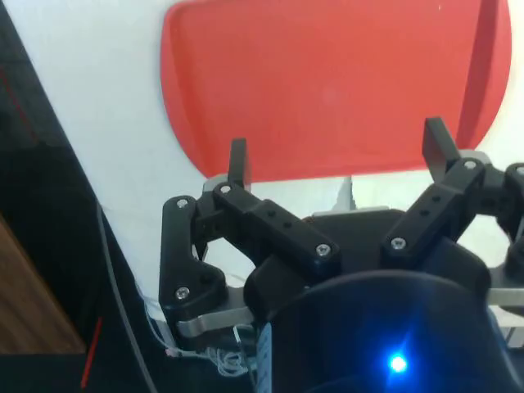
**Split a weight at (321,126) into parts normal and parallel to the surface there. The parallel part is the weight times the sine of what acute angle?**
Approx. 1°

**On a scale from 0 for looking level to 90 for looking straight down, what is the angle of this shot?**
Approx. 45°

